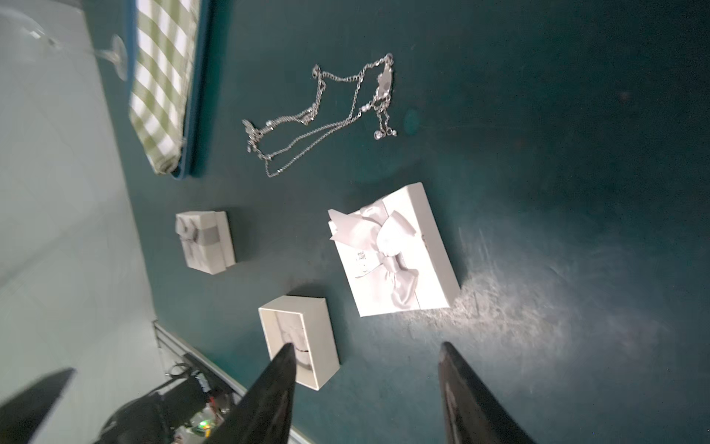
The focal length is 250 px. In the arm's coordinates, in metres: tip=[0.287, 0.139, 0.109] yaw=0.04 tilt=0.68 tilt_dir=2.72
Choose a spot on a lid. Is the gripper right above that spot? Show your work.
Lid: pixel (396, 254)
Going straight down, the gripper lands at: (433, 287)
Offset right in the picture: about -0.025 m
Offset up in the picture: about 0.016 m
Picture right, in the arm's axes = (cos(yaw), sin(yaw)) = (cos(0.04), sin(0.04)) = (0.999, 0.040)
Picture up, in the arm's axes = (-sin(yaw), cos(yaw)) = (-0.040, 0.999)
Move = offset right * picture right + offset up * picture up = -0.025 * (0.999, 0.040) + 0.016 * (-0.040, 0.999) = (-0.026, 0.015) m
New position = tip + move = (0.287, 0.139) + (-0.026, 0.015) = (0.261, 0.154) m
Length of the move = sqrt((-0.026)^2 + 0.015^2) = 0.030 m
Lined up (within 0.02 m)? 0.030 >= 0.02, so no
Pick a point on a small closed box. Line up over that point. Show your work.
Small closed box: pixel (207, 246)
Going straight down, the gripper lands at: (433, 287)
Offset right in the picture: about -0.290 m
Offset up in the picture: about -0.025 m, ignoring height (the point only appears above the landing spot because of the viewpoint)
Picture right, in the arm's axes = (cos(yaw), sin(yaw)) = (cos(0.04), sin(0.04)) = (0.999, 0.040)
Picture up, in the arm's axes = (-sin(yaw), cos(yaw)) = (-0.040, 0.999)
Move = offset right * picture right + offset up * picture up = -0.290 * (0.999, 0.040) + (-0.025) * (-0.040, 0.999) = (-0.289, -0.037) m
New position = tip + move = (0.287, 0.139) + (-0.289, -0.037) = (-0.002, 0.102) m
Length of the move = sqrt((-0.289)^2 + (-0.037)^2) = 0.291 m
Lined up before the move (within 0.02 m)? 0.291 >= 0.02, so no
